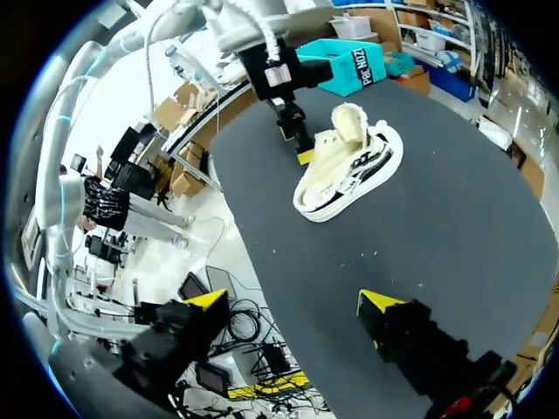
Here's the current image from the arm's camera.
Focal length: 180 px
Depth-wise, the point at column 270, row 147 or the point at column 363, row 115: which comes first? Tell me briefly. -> I'd say the point at column 363, row 115.
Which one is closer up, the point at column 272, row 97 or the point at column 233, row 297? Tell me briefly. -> The point at column 272, row 97 is closer.
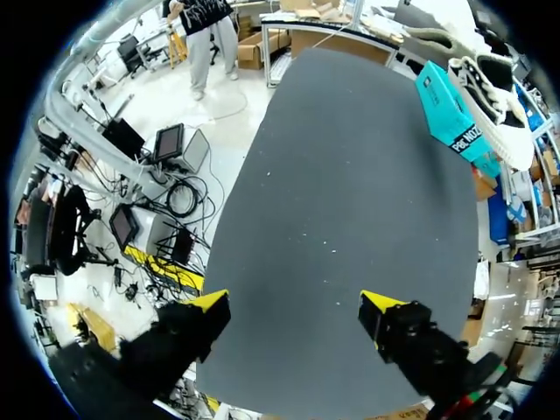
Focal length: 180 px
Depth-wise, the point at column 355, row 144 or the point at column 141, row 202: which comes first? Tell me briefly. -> I'd say the point at column 355, row 144.
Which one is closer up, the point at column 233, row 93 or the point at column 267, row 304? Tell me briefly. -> The point at column 267, row 304 is closer.
